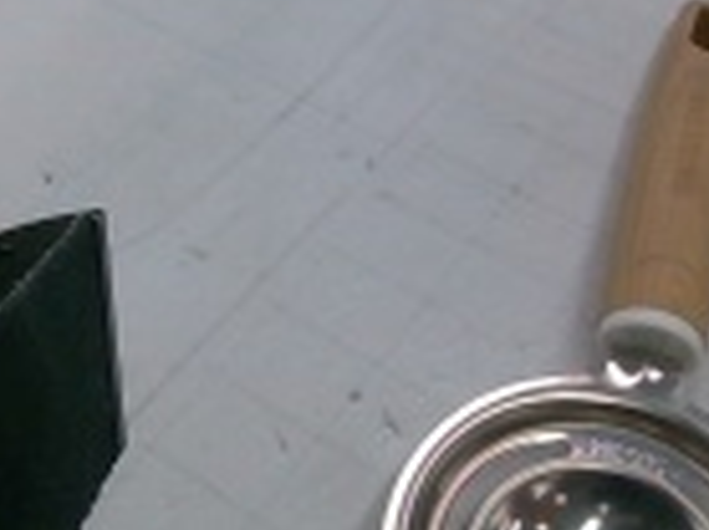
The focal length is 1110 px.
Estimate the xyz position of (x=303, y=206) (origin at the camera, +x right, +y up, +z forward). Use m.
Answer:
(-0.011, 0.013, 0.244)

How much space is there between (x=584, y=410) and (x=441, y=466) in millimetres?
31

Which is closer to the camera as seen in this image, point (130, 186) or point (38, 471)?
point (38, 471)

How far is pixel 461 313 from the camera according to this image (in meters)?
0.228

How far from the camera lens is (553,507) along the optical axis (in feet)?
0.628

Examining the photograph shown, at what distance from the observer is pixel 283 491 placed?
0.200 meters

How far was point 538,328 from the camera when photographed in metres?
0.227

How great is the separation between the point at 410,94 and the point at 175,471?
114 mm

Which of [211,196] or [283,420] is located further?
[211,196]

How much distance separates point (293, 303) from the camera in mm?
226

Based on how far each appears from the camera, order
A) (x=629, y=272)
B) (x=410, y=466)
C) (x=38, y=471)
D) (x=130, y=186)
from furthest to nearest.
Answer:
(x=130, y=186) > (x=629, y=272) > (x=410, y=466) > (x=38, y=471)

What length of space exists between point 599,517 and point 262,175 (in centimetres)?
10.7

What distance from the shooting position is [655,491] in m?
0.194

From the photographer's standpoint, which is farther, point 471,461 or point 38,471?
point 471,461

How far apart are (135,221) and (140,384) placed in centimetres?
4.1

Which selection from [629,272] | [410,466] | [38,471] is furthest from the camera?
[629,272]

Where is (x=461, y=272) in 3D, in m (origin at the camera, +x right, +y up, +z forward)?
(0.023, -0.002, 0.235)

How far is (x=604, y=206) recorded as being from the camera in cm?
25.0

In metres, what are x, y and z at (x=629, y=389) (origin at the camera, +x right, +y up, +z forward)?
(0.052, -0.023, 0.205)

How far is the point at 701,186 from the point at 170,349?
11.5 cm

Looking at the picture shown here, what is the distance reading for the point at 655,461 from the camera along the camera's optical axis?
0.197 meters

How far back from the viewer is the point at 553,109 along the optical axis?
27.0cm

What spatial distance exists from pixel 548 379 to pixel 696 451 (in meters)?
0.029
